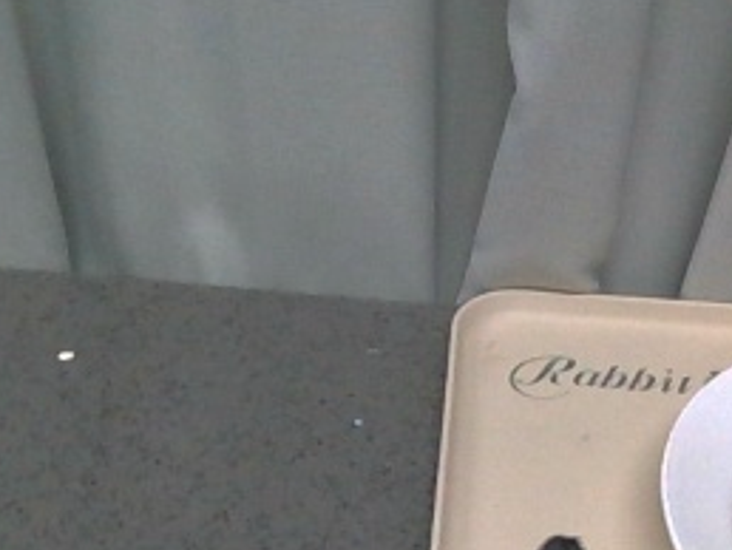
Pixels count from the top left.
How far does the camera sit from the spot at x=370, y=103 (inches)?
20.8in
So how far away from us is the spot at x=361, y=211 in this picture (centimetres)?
56.0cm
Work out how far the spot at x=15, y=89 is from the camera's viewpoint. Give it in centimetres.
56.0cm
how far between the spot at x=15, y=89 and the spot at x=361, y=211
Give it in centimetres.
16.7cm
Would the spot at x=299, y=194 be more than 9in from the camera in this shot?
Yes
